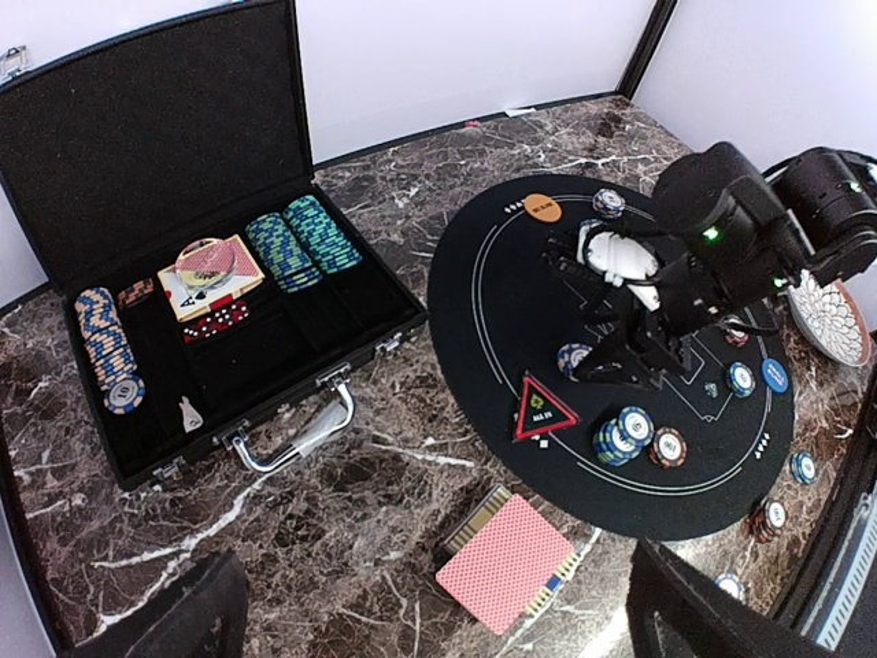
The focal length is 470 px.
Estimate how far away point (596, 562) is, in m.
0.342
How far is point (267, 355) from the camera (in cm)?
38.6
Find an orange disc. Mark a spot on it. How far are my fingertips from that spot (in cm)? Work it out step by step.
Where the fingertips would meet: pixel (437, 579), depth ≈ 9.2 cm
Orange disc: pixel (544, 209), depth ≈ 56.0 cm
Forward = object depth - fingertip depth = 56.0 - 9.2 = 46.8 cm
Right of the fingertips ≈ 14.4 cm
Down from the fingertips ≈ -20.5 cm
Straight-line distance = √(forward² + right² + down²) = √(46.8² + 14.4² + (-20.5)²) = 53.1 cm
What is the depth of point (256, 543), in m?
0.315
